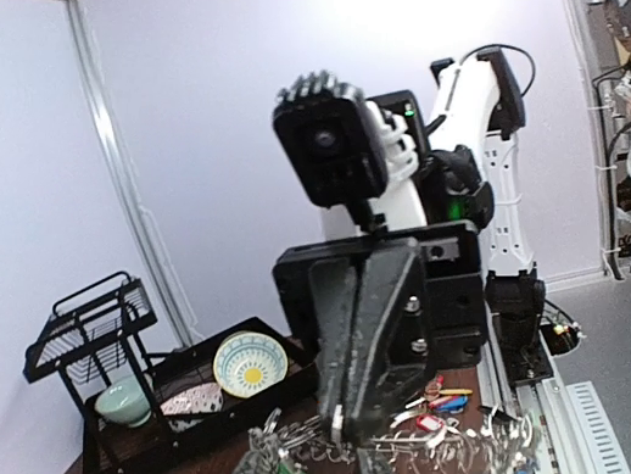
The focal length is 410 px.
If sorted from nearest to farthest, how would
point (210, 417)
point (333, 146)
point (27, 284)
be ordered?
point (333, 146), point (210, 417), point (27, 284)

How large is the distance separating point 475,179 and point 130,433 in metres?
0.694

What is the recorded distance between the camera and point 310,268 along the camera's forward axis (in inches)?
7.09

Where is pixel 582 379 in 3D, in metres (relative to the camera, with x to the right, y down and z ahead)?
(0.379, 0.196, 0.470)

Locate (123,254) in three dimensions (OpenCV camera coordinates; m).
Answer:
(-0.451, 0.037, 0.892)

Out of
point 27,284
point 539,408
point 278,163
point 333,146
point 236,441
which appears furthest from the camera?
point 278,163

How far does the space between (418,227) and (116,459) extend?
0.536m

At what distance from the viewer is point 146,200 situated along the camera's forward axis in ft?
3.056

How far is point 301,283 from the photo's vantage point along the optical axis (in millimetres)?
190

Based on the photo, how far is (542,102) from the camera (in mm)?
656

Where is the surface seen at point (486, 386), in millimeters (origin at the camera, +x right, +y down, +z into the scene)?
(252, 216, 537)

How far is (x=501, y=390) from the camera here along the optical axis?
51.9cm

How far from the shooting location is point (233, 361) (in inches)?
26.46

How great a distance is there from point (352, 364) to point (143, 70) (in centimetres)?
90.3

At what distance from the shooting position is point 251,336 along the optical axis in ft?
2.261

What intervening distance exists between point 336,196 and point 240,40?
716 millimetres

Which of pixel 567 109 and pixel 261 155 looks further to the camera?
pixel 261 155

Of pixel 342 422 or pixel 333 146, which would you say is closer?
pixel 342 422

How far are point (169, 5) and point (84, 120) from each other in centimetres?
33.3

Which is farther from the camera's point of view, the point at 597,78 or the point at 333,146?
the point at 597,78

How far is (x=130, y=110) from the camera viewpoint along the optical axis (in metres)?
0.862

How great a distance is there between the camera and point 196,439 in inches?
20.65

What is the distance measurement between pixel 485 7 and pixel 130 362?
0.811m
